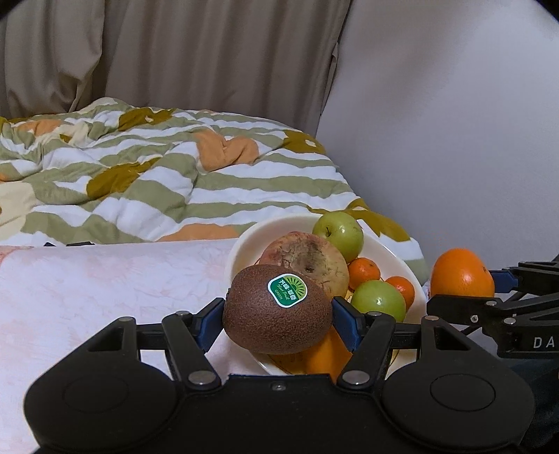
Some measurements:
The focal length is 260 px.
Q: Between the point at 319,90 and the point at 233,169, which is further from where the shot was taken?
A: the point at 319,90
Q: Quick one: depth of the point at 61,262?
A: 19.2 centimetres
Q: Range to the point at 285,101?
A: 125.7 centimetres
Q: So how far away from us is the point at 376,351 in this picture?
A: 7.4 centimetres
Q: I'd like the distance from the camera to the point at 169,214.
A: 52.3 centimetres
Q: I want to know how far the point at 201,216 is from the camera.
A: 56.3 centimetres
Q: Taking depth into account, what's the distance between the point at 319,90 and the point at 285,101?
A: 21.3 centimetres
